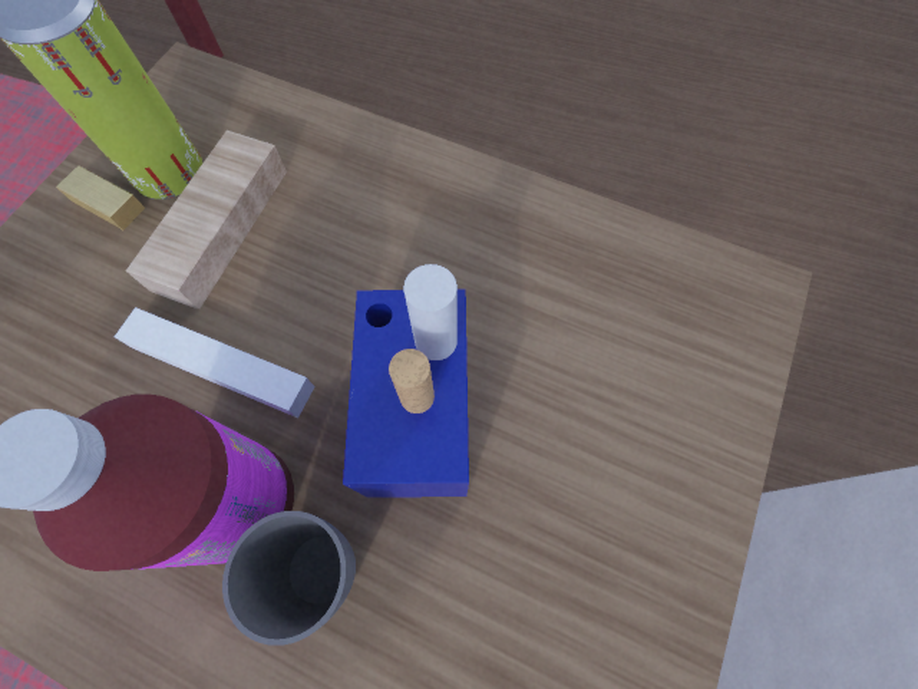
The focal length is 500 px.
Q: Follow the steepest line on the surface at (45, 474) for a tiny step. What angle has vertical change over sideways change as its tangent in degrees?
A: Around 0°
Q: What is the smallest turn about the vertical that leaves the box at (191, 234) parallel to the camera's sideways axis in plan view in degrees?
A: Around 69°
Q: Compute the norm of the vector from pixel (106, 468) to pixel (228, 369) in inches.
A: Around 6 inches
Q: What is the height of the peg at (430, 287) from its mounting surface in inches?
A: Around 2 inches
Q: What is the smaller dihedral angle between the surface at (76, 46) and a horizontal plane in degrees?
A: Around 90°
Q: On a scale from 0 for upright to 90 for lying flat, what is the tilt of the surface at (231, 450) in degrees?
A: Around 0°
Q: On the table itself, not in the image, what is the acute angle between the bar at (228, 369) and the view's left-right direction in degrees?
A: Around 22°
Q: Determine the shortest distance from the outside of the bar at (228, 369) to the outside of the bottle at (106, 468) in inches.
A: Around 1 inch
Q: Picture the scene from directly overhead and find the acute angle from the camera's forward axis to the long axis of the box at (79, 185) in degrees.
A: Around 61°
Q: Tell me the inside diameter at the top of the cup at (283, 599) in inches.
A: Around 2 inches
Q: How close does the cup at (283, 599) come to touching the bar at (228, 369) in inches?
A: Around 3 inches
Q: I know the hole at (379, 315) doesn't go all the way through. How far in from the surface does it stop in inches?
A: Around 1 inch
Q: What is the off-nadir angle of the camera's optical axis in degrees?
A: Around 22°
